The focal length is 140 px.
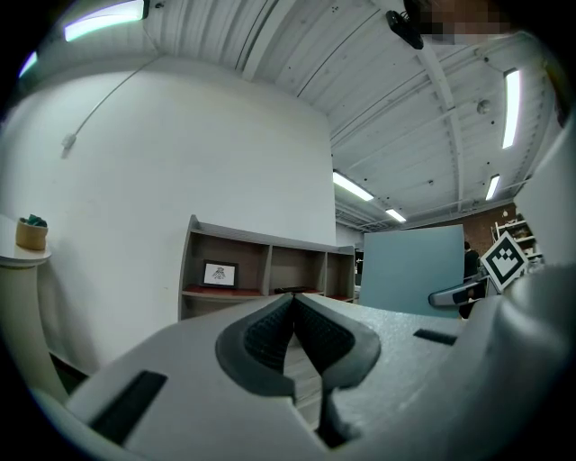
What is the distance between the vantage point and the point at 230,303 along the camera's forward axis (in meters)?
0.519

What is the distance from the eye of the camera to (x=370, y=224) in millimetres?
4510

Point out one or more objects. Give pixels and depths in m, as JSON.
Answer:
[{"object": "shelf", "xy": [261, 270], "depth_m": 0.563}]

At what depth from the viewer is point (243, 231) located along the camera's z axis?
0.596 m

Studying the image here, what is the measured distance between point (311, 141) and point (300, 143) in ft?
0.507

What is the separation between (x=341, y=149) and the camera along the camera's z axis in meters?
1.785

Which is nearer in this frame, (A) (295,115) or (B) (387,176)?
(A) (295,115)

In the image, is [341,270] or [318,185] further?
[318,185]

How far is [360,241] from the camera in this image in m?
5.040

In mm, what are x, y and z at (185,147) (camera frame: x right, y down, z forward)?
(-530, -418, 530)

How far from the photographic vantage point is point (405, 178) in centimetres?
214.4

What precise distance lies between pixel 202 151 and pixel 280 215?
542 millimetres

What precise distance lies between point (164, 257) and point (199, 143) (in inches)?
23.00

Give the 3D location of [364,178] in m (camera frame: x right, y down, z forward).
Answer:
(1.470, -0.996, 2.404)

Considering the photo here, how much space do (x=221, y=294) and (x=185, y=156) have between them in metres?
0.662

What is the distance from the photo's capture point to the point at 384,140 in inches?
58.26

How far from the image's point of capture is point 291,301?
10.2 cm

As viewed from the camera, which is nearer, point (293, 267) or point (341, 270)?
point (293, 267)
